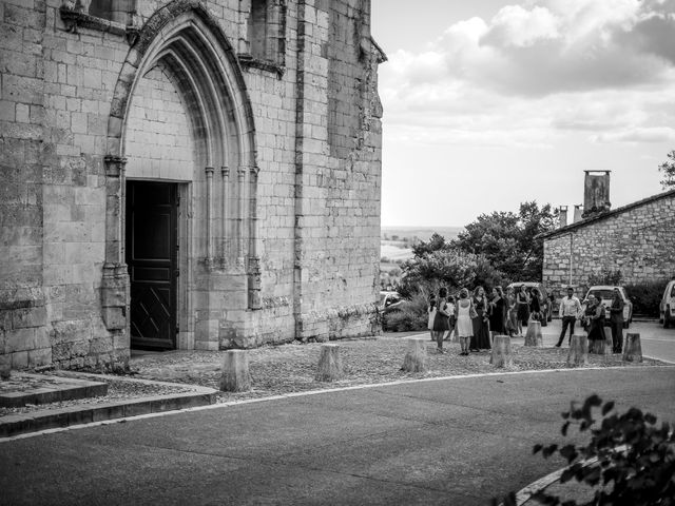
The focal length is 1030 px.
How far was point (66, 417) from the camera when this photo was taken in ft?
37.4

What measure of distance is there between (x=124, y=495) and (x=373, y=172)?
55.4ft

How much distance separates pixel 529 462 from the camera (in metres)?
10.6

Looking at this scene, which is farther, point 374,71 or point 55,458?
point 374,71

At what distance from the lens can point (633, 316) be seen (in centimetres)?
3906

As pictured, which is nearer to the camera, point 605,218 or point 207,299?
point 207,299

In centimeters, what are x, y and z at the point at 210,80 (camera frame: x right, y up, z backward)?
(-231, 313, -1877)

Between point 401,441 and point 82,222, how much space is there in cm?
665

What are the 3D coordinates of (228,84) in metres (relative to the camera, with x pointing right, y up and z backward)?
(-2.00, 3.08, -18.95)

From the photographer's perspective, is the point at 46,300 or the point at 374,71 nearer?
the point at 46,300

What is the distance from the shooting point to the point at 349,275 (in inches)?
928

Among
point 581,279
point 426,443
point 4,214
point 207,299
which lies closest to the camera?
point 426,443

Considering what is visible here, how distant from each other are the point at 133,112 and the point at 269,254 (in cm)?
439

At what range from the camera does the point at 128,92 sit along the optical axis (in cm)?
1627

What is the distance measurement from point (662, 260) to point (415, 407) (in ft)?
100

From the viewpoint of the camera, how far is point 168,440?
1088cm

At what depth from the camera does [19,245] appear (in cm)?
1410

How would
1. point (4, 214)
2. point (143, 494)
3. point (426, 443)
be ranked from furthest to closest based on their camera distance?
point (4, 214) > point (426, 443) > point (143, 494)

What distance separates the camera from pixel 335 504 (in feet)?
28.6

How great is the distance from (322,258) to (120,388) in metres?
9.09

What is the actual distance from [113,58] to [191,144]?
3164 millimetres

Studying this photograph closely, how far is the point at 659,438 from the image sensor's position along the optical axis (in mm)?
5188

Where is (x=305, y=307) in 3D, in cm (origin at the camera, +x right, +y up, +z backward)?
(-67, -113, -2145)
